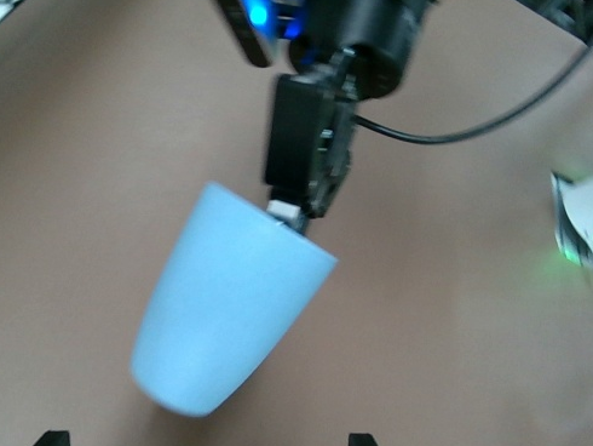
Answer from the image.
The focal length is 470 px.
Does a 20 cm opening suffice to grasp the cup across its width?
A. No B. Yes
B
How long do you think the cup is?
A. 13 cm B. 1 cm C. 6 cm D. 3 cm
A
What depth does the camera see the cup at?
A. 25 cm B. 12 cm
A
